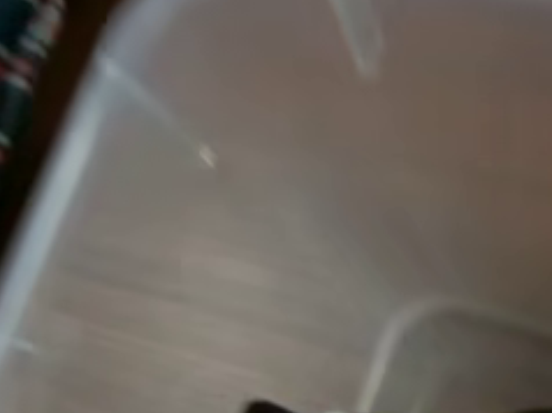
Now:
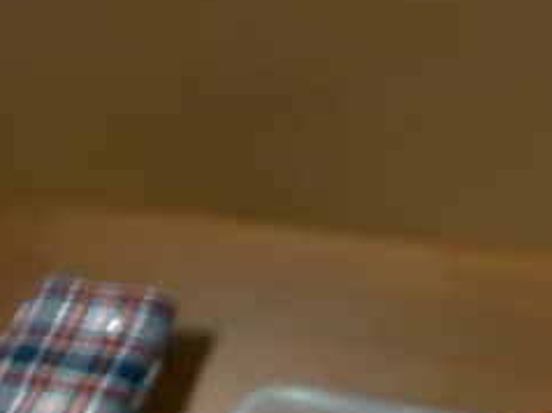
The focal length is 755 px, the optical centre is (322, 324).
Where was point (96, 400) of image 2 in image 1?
out of view
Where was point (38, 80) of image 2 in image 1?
out of view
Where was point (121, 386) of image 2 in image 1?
out of view
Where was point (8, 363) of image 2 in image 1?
out of view
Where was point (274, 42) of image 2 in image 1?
out of view
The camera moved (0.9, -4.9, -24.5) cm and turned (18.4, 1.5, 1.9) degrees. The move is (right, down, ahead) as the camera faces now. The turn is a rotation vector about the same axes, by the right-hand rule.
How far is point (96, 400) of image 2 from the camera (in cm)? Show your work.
Same point in image 1: out of view, so can't triangulate
Estimated depth ≈ 51.3 cm
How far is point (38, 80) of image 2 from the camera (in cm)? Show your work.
Same point in image 1: out of view, so can't triangulate
Estimated depth ≈ 54.9 cm
